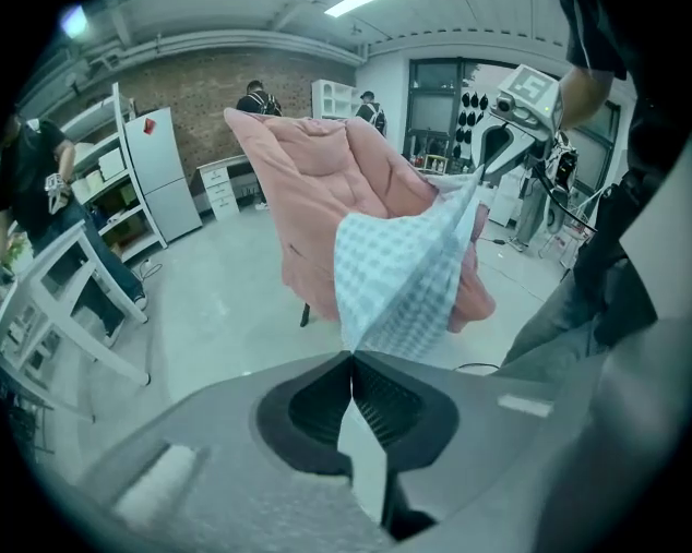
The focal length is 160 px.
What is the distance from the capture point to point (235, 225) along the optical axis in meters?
1.680

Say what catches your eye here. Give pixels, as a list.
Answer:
- checked garment (405, 275)

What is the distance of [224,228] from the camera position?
1.629 metres

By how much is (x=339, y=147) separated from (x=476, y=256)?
0.661 meters

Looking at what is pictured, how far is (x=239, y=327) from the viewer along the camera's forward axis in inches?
31.02

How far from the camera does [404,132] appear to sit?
246.4 centimetres

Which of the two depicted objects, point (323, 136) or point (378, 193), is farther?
point (378, 193)

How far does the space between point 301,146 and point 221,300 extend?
1.003 m

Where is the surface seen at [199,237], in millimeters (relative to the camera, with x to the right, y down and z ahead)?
(-1705, -442, 1508)

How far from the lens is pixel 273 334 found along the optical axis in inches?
30.53

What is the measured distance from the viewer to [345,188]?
0.563 metres

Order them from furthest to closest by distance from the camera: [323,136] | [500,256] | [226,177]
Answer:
[226,177]
[500,256]
[323,136]

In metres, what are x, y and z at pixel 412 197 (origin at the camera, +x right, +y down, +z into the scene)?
(0.267, -0.317, 0.597)

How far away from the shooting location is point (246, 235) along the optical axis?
1504 millimetres

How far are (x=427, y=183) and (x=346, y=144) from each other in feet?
1.174

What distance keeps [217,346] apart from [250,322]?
8.57 inches

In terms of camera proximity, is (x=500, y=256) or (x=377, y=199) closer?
(x=377, y=199)

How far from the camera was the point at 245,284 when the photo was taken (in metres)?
1.024
